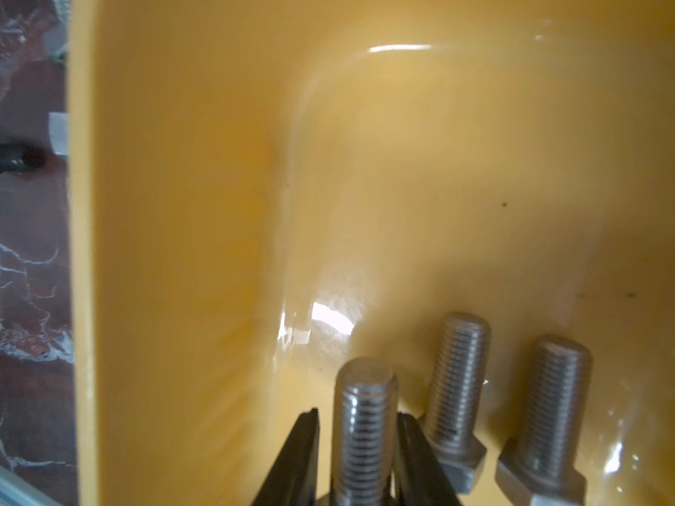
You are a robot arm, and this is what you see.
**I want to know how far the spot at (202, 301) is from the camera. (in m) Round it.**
Estimated at 0.09 meters.

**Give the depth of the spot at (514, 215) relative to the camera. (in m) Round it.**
0.09 meters from the camera.

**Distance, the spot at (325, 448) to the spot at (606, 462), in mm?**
It comes to 103 millimeters.

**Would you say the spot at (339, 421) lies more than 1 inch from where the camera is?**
yes

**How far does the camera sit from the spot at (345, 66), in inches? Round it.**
Somewhere near 4 inches.

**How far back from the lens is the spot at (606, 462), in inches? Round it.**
Roughly 4 inches.

